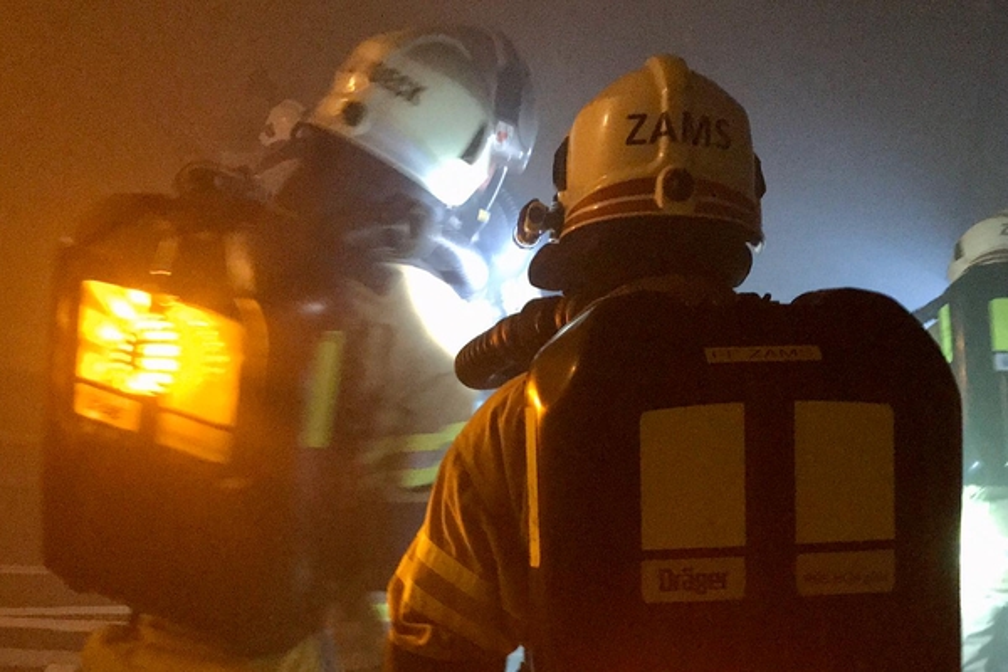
Input: Tell me the actual length of the white helmet seen at 652,162.
Output: About 12.2 inches
